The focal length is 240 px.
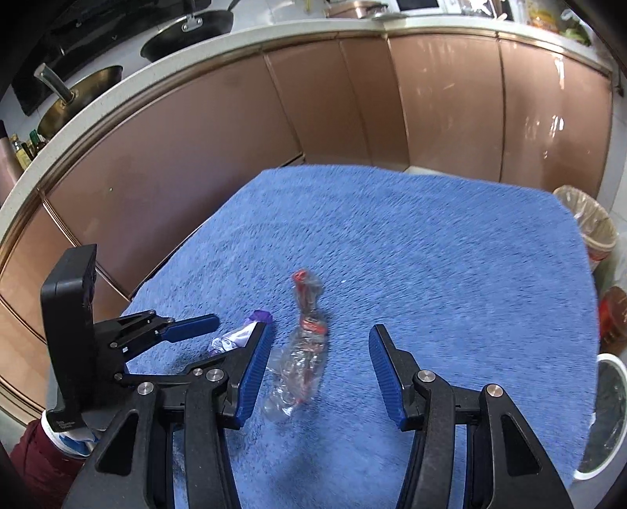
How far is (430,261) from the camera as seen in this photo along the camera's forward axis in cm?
21.4

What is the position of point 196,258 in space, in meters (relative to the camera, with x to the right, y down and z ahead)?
(-0.189, -0.013, 0.344)

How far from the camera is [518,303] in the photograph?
0.155 m

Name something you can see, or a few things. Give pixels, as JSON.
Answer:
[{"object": "clear wrapper", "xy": [302, 368]}]

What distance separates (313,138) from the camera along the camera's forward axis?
617 millimetres

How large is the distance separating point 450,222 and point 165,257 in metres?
0.530

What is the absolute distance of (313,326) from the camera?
0.622 feet

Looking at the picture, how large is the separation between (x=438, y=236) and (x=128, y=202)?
522 millimetres

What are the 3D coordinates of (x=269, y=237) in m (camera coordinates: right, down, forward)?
(-0.064, -0.039, 0.314)

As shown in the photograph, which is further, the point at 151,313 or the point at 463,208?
the point at 463,208

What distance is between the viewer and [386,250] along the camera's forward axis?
24.1 cm

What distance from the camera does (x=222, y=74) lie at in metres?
0.365

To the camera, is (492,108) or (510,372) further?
(492,108)

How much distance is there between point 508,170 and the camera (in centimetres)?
68.9

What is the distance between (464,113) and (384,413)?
100.6cm

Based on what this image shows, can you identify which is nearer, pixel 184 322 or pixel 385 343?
pixel 385 343

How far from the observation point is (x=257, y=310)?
0.766 ft

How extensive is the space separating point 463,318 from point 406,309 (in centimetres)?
5.0
